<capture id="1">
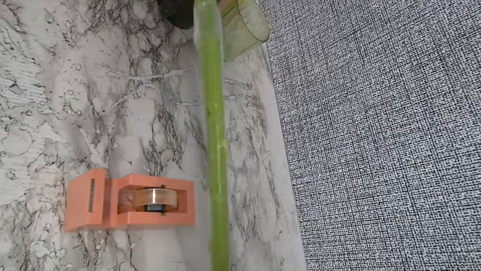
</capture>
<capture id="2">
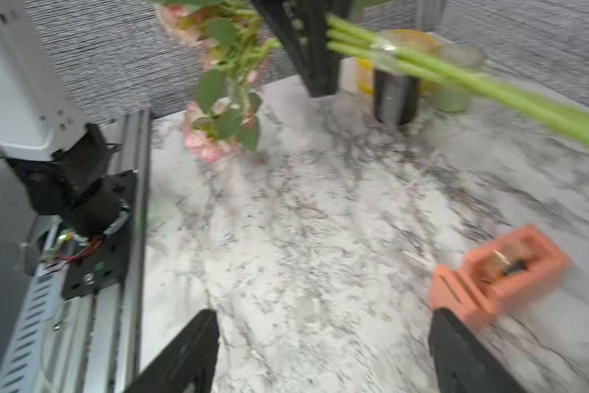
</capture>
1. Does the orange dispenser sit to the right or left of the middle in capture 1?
left
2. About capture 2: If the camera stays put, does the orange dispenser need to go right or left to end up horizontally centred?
left
